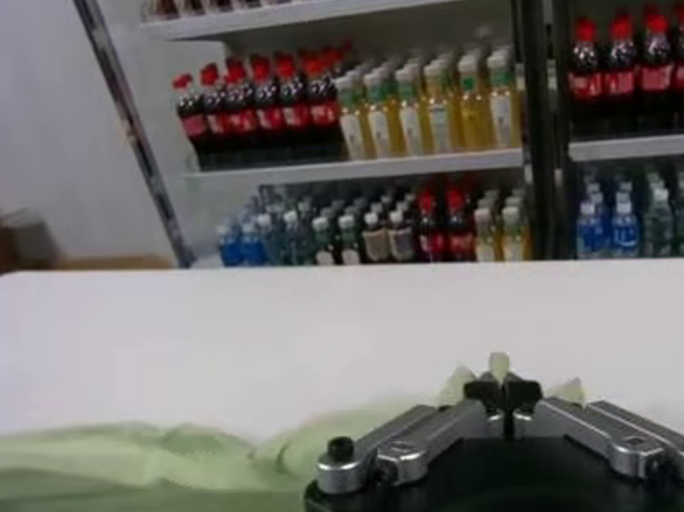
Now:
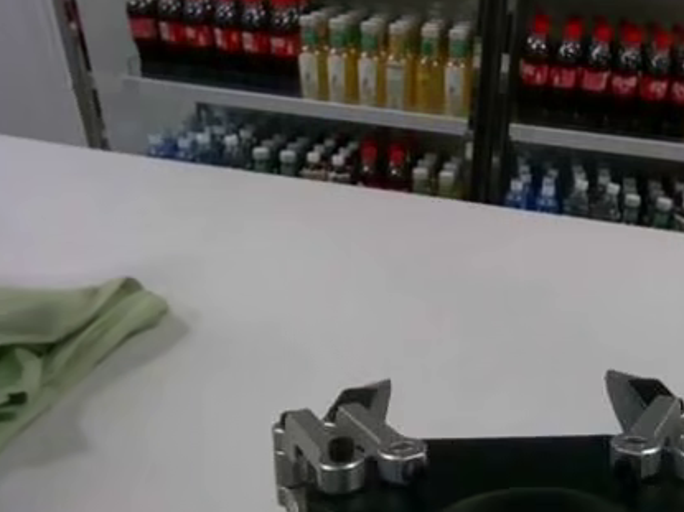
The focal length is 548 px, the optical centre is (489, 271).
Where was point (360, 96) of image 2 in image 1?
[407, 147]
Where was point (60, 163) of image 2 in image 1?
[97, 295]
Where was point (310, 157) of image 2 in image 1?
[368, 218]
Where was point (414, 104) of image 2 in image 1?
[463, 144]
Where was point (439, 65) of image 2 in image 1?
[482, 97]
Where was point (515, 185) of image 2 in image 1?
[585, 208]
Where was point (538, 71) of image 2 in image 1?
[590, 82]
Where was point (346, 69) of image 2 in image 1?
[389, 123]
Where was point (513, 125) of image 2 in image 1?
[572, 145]
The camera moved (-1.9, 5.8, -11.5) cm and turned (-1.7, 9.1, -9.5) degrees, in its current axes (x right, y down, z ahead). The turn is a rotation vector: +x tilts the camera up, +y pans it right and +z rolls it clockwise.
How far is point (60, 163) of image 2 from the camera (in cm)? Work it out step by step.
In image 1: (97, 295)
Lens distortion: small
Without the rotation = (97, 295) rotated by (1.7, -9.1, 9.5) degrees = (-50, 199)
Disparity in x = -50 − 60 = -110 px
Pixels from centre = -50 − 489 = -539 px
Depth = (focal length × move right − pixels from centre × move ahead) ÷ disparity = (548 × (-1.9) − (-539) × (-11.5)) ÷ (-110) = (-1041.2 − 6198.5) ÷ (-110) = -7239.7 ÷ (-110) = 65.8 cm
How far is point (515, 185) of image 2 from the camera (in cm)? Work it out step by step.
In image 1: (585, 208)
Lens distortion: small
Without the rotation = (585, 208) rotated by (1.7, -9.1, 9.5) degrees = (508, 202)
Disparity in y = 202 − 185 = 17 px
Pixels from centre = 202 − 271 = -69 px
Depth = (focal length × move down − pixels from centre × move ahead) ÷ disparity = (548 × 5.8 − (-69) × (-11.5)) ÷ 17 = (3178.4 − 793.5) ÷ 17 = 2384.9 ÷ 17 = 140.3 cm
